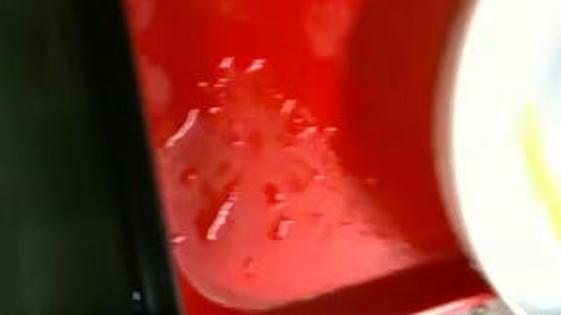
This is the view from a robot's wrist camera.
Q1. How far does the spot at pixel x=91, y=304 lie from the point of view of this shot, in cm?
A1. Somewhere near 20.3 centimeters.

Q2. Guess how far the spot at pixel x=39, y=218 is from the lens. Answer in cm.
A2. Depth: 19.2 centimeters.

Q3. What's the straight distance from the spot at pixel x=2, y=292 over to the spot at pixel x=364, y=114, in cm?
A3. roughly 14.1 centimeters

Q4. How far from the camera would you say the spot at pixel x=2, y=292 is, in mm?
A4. Maybe 190 millimeters.

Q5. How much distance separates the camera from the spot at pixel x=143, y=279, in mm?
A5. Looks like 201 millimeters.

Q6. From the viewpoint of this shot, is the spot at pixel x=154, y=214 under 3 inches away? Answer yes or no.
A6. no

